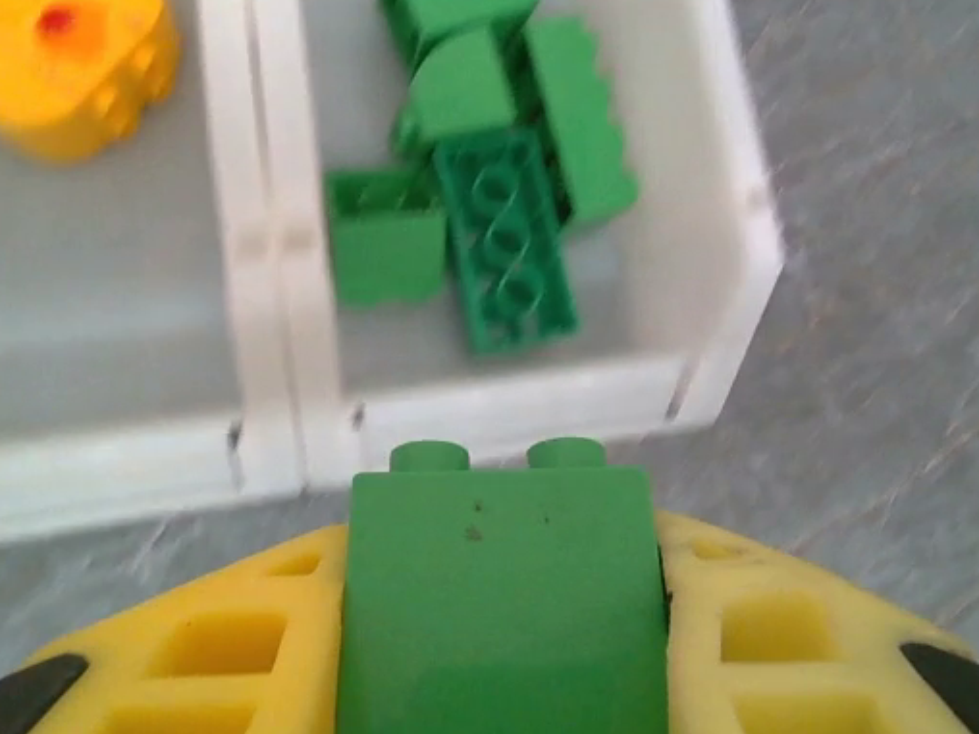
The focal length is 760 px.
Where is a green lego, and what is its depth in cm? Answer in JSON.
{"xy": [503, 588], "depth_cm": 7.3}
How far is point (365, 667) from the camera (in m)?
0.06
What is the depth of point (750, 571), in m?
0.07
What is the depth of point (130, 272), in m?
0.22
